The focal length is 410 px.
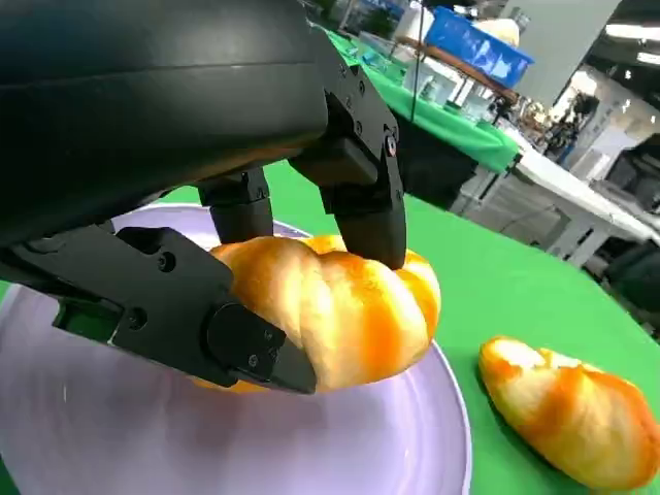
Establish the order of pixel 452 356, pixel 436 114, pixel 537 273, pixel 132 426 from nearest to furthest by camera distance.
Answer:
pixel 132 426 < pixel 452 356 < pixel 537 273 < pixel 436 114

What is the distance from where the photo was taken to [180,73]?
60 millimetres

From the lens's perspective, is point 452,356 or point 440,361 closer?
point 440,361

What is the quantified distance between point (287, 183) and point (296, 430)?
0.923ft

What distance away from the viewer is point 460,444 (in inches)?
6.97

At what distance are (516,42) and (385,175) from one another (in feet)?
3.17

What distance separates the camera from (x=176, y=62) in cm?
6.0

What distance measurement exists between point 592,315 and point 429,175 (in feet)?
1.66

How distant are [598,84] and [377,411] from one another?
5715 millimetres

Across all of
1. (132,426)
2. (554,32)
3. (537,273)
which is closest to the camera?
(132,426)

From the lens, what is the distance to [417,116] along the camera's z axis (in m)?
0.83

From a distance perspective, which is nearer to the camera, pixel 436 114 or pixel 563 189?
pixel 436 114

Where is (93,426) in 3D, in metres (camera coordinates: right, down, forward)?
(-0.081, 0.059, 0.134)

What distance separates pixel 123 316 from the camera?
3.14 inches

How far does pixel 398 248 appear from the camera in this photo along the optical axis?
153mm

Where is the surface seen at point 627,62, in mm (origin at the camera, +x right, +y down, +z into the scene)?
(3350, -2153, 4608)

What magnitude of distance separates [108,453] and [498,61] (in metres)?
0.97

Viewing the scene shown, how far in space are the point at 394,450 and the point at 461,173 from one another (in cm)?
81.3

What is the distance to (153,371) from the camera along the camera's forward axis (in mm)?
162

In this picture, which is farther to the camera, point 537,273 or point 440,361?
point 537,273

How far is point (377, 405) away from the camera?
197 millimetres

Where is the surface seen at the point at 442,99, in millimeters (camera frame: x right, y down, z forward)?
(229, -321, 866)

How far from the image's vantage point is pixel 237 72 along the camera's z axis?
6.8cm
